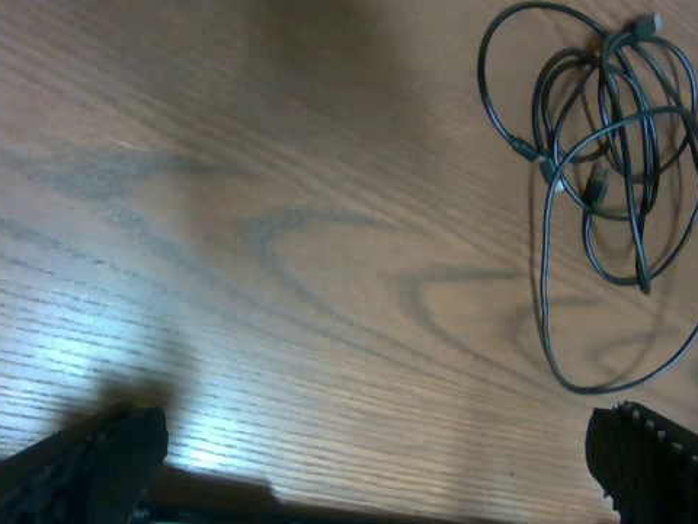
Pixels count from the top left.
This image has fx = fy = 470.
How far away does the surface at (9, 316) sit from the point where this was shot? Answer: 25.9 cm
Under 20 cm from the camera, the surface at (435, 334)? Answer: no
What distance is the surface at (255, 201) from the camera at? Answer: 29.4 cm
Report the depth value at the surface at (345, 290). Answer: 31.7 cm
